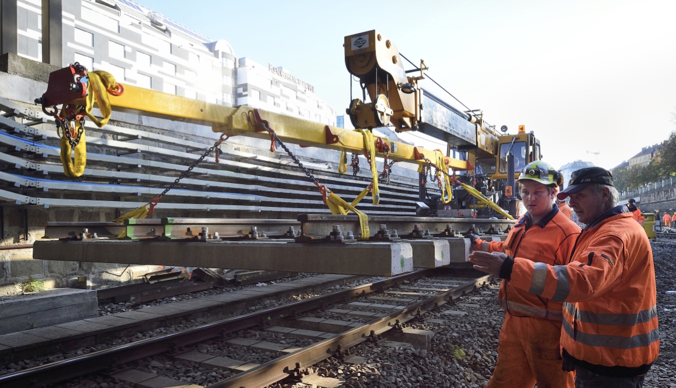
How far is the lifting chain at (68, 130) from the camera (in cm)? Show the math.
Endpoints: (72, 120), (72, 147)
True size ≈ 27.3 cm
Size in pixels = 147 - 120 = 27 px
Focal length ≈ 420 px
Depth = focal length · true size / size in pixels = 420 · 27.3 / 27 = 424.7 cm
